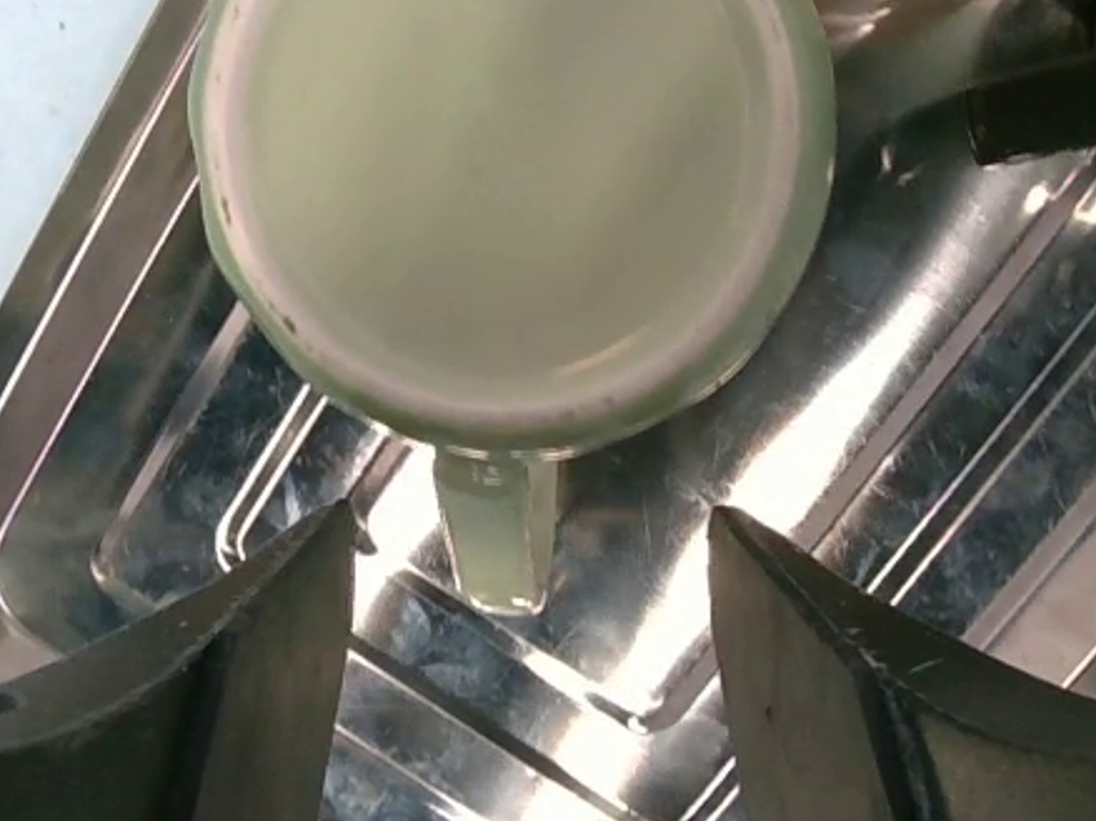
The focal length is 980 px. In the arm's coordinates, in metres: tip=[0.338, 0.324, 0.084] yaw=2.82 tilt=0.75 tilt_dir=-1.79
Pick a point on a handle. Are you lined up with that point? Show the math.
Handle: pixel (501, 499)
Spot straight below the gripper: (528, 523)
Error right in the image ≈ -0.004 m
Error up in the image ≈ 0.005 m
Image right, in the arm's axes = (cos(yaw), sin(yaw)) = (cos(2.82), sin(2.82)) = (-0.949, 0.316)
Image up, in the arm's axes = (-sin(yaw), cos(yaw)) = (-0.316, -0.949)
Move = error right * image right + error up * image up = -0.004 * (-0.949, 0.316) + 0.005 * (-0.316, -0.949) = (0.002, -0.006) m
Goal = tip + move = (0.338, 0.324) + (0.002, -0.006) = (0.340, 0.318) m
Distance to move = sqrt(0.002^2 + (-0.006)^2) = 0.006 m
Lined up (within 0.02 m)? 0.006 < 0.02, so yes
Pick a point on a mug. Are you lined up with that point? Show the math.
Mug: pixel (511, 73)
Spot straight below the gripper: (528, 523)
Error right in the image ≈ 0.002 m
Error up in the image ≈ 0.061 m
Image right, in the arm's axes = (cos(yaw), sin(yaw)) = (cos(2.82), sin(2.82)) = (-0.949, 0.316)
Image up, in the arm's axes = (-sin(yaw), cos(yaw)) = (-0.316, -0.949)
Move = error right * image right + error up * image up = 0.002 * (-0.949, 0.316) + 0.061 * (-0.316, -0.949) = (-0.021, -0.057) m
Goal = tip + move = (0.338, 0.324) + (-0.021, -0.057) = (0.317, 0.267) m
Distance to move = sqrt((-0.021)^2 + (-0.057)^2) = 0.061 m
Lined up (within 0.02 m)? 0.061 >= 0.02, so no
